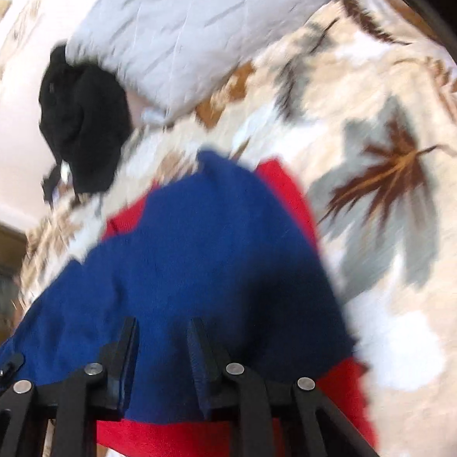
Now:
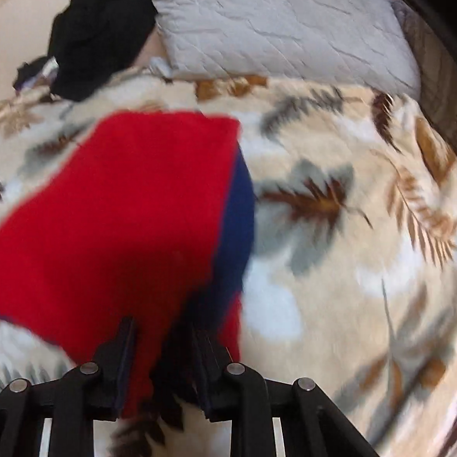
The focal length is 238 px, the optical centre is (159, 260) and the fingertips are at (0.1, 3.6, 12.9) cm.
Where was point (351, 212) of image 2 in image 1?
[430, 153]
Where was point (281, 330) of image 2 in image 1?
[423, 372]
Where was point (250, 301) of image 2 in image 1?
[376, 350]
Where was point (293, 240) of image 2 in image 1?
[398, 239]
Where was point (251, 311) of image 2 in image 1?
[380, 362]
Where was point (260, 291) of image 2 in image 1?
[383, 331]
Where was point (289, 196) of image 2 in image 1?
[363, 179]
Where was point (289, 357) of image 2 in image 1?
[436, 398]
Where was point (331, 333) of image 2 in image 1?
out of view
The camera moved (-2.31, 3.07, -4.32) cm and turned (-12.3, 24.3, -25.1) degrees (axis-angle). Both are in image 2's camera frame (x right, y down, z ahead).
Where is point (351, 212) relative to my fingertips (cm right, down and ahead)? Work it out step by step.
Same point in image 1: (430, 153)
Lens distortion: too large to triangulate
Depth by eye: about 16.9 cm
Right of the camera: about 18.3 cm
Down from the camera: about -4.6 cm
From the fingertips = (right, down, depth) - fingertips = (18.3, -4.6, 16.9) - (0.1, 3.6, 12.9) = (18.2, -8.2, 4.0) cm
Between the fingers? no
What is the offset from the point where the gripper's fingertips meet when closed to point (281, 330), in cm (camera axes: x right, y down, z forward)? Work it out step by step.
Same point in image 1: (423, 372)
Lens distortion: too large to triangulate
Depth by eye: about 14.9 cm
Right of the camera: about 8.7 cm
Down from the camera: about 5.0 cm
From the fingertips = (right, down, depth) - fingertips = (8.7, 5.0, 14.9) - (0.1, 3.6, 12.9) = (8.6, 1.4, 2.0) cm
Between the fingers? no
